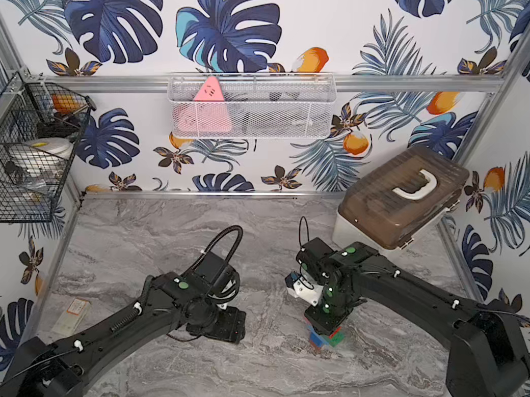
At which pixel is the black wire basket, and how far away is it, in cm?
(16, 168), 84.0 cm
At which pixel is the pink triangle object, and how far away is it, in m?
(203, 114), 0.899 m
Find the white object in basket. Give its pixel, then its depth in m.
(43, 158), 0.817 m
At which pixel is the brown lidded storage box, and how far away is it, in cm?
(400, 201), 92.7 cm
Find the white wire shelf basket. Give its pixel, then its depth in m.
(262, 105), 1.035 m
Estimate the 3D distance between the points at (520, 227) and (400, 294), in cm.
58.2
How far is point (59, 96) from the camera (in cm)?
96.0
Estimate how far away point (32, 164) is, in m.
0.830
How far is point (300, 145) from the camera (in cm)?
113.7
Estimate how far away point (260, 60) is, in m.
0.926
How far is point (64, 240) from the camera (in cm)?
118.1
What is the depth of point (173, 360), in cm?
89.9
